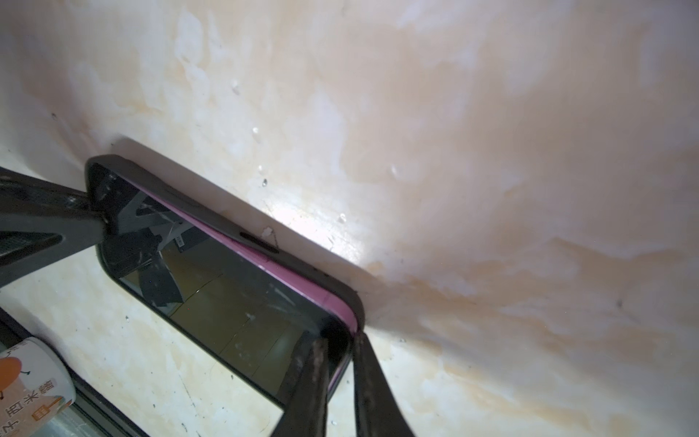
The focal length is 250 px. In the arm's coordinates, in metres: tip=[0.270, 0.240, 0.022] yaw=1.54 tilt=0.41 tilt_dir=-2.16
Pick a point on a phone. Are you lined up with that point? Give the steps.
Phone: pixel (246, 299)
Going straight down, the gripper lands at: (337, 343)
Gap right in the image ~ -0.042 m
Gap up in the image ~ 0.008 m
Image right, in the arm's axes = (cos(yaw), sin(yaw)) = (cos(1.54), sin(1.54)) = (0.031, 1.000)
Image up, in the arm's axes = (-sin(yaw), cos(yaw)) = (-1.000, 0.031)
Move = gap right * image right + gap up * image up = -0.042 * (0.031, 1.000) + 0.008 * (-1.000, 0.031) = (-0.009, -0.042) m
Target = tip + move = (0.270, 0.240) + (-0.009, -0.042) = (0.261, 0.198) m
Distance to move = sqrt((-0.009)**2 + (-0.042)**2) = 0.043 m
Lined up (within 0.02 m)? 0.043 >= 0.02, so no
